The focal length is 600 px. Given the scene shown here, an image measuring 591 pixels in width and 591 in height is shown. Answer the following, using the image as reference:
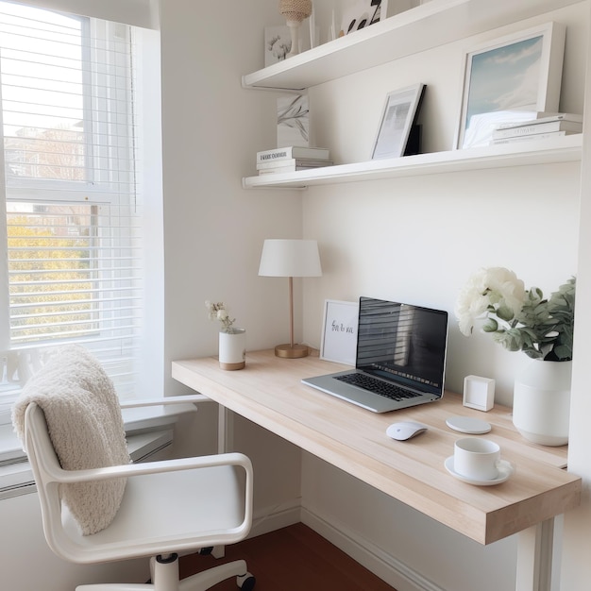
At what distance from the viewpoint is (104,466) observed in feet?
5.06

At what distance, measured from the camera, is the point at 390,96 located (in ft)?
6.72

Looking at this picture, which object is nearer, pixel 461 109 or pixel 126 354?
pixel 461 109

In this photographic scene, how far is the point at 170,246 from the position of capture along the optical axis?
7.47ft

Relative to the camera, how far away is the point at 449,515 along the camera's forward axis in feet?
3.81

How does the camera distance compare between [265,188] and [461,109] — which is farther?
[265,188]

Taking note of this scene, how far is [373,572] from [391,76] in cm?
183

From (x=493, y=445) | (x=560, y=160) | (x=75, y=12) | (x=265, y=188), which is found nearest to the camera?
(x=493, y=445)

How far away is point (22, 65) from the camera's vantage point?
6.91ft

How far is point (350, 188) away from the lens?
2.33 m

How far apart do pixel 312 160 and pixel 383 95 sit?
1.13 ft

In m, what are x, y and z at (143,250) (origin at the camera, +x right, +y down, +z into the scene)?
(-0.60, -0.18, 2.38)

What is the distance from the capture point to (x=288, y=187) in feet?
8.33

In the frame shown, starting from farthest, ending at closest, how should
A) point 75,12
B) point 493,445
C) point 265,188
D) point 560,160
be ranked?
point 265,188
point 75,12
point 560,160
point 493,445

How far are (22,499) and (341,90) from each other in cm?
181

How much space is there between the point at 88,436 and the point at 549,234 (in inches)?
52.1

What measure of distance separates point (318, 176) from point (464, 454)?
113 centimetres

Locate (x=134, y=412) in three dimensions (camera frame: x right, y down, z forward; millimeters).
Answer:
(-606, 439, 2256)

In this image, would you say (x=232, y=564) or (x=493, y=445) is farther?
(x=232, y=564)

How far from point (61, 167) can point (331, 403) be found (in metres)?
1.33

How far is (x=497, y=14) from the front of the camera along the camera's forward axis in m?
1.60

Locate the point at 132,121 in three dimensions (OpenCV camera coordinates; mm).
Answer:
(-637, -682, 2346)

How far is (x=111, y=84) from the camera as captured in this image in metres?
2.29
